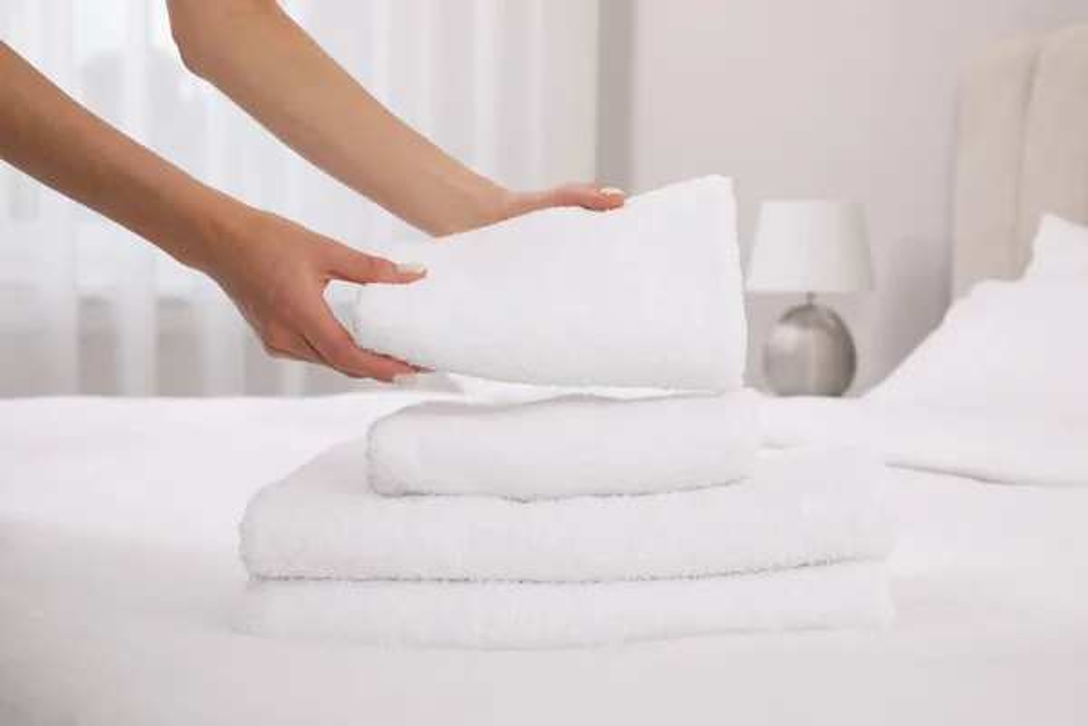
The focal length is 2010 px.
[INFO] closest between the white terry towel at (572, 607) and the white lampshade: white terry towel
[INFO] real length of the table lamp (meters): 0.34
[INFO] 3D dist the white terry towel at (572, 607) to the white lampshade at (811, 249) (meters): 2.37
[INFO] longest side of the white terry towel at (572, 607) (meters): 0.41
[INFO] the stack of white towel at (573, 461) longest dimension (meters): 0.41
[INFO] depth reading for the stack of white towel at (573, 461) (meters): 1.29
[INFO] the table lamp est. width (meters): 0.22
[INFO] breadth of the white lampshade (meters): 0.20
